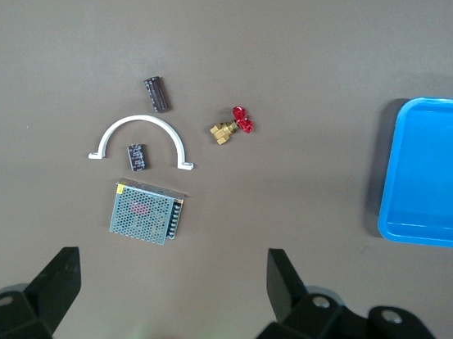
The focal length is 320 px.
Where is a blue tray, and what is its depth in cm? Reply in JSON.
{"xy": [417, 197], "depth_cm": 58.7}
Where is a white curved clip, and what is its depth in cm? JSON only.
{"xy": [183, 164], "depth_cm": 59.3}
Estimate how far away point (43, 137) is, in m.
0.629
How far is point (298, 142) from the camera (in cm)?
59.1
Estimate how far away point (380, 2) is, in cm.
54.0
